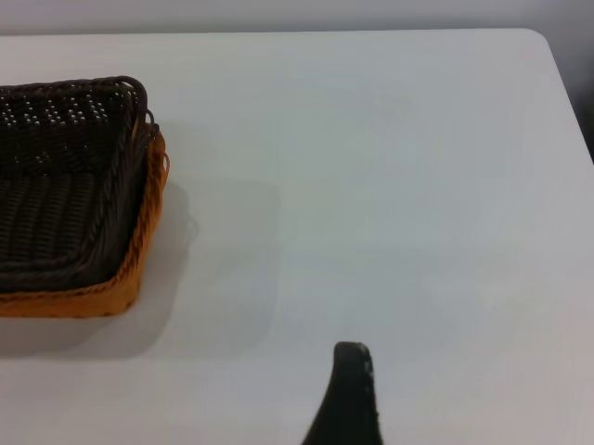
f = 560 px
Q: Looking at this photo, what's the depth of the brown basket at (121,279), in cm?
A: ~43.3 centimeters
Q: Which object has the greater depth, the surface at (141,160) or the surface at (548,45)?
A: the surface at (548,45)
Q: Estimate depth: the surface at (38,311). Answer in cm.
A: ~46.7 centimeters
